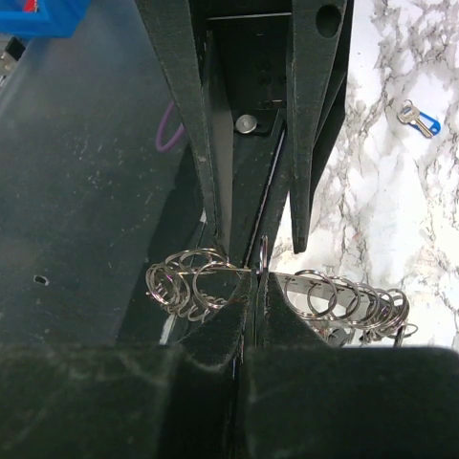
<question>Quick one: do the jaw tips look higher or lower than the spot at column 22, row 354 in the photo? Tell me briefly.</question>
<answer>In the photo, the jaw tips appear higher than the spot at column 22, row 354.</answer>
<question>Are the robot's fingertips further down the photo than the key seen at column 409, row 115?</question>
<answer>Yes.</answer>
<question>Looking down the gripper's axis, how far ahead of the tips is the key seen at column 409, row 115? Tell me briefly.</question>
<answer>Close to 32.9 cm.</answer>
